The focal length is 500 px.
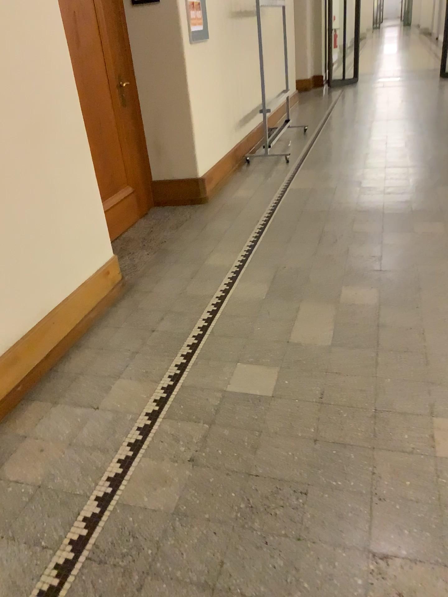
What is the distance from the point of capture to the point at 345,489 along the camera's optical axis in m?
1.59

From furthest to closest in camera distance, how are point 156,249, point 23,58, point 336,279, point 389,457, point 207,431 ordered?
point 156,249
point 336,279
point 23,58
point 207,431
point 389,457

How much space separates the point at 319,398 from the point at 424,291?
40.3 inches

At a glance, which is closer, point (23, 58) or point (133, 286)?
point (23, 58)

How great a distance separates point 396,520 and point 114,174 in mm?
3062

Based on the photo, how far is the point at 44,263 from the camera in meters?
2.32

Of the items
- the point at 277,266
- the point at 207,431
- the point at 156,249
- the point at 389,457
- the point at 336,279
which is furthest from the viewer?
the point at 156,249

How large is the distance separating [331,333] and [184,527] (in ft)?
3.88

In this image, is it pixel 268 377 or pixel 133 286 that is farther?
pixel 133 286

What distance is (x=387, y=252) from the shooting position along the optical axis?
3.12m

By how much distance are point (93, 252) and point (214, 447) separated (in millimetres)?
1399

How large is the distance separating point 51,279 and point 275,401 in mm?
1205

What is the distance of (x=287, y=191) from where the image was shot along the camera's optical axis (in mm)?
4352

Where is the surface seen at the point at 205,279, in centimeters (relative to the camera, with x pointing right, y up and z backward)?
(-11, 7, -301)

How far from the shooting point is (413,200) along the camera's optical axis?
3875 mm

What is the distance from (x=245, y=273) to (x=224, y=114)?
2.29 m

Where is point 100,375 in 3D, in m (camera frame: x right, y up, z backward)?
(-0.56, -0.38, -2.26)

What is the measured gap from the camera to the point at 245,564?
1.40 metres

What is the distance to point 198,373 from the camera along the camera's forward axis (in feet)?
7.27

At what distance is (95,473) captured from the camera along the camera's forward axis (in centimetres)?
175

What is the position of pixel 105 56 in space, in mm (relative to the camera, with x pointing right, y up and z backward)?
(-833, 1668, -3508)

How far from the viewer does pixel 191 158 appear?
13.9 ft

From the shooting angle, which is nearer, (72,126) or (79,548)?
(79,548)
